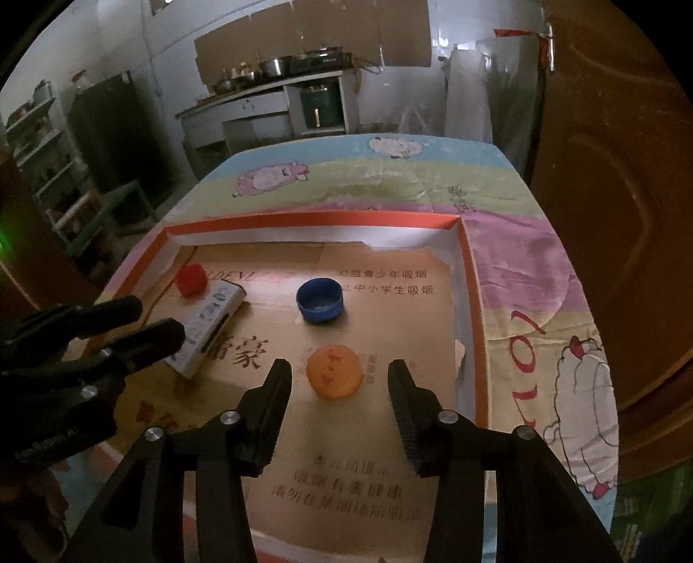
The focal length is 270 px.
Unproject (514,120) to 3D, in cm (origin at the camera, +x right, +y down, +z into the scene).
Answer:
(84.8, -86.3, 89.0)

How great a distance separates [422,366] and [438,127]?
73.86 inches

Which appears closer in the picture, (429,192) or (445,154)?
(429,192)

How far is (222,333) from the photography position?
177 mm

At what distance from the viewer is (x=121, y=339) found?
0.088 meters

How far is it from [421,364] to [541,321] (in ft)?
0.328

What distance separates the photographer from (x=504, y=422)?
117mm

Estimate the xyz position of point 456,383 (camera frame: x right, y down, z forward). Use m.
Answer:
(0.064, 0.049, 0.133)

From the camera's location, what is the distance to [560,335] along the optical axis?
0.141m

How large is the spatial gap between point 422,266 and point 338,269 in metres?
0.064

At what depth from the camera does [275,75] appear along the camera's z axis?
114.0cm

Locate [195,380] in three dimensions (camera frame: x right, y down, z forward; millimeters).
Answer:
(-100, 57, 157)

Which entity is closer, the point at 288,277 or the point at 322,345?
the point at 322,345

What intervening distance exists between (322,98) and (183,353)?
161.9cm

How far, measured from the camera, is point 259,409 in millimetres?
83

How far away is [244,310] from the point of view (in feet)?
0.616

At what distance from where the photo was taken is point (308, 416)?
0.445 feet

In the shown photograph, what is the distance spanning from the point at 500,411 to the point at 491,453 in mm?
77

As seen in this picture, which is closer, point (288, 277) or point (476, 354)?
point (476, 354)

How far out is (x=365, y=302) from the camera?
17.8 cm

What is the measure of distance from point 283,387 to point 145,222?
2.236 meters

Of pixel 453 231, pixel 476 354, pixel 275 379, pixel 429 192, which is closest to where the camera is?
pixel 275 379

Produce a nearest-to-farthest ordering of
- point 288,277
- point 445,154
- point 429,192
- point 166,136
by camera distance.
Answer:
point 288,277, point 429,192, point 445,154, point 166,136
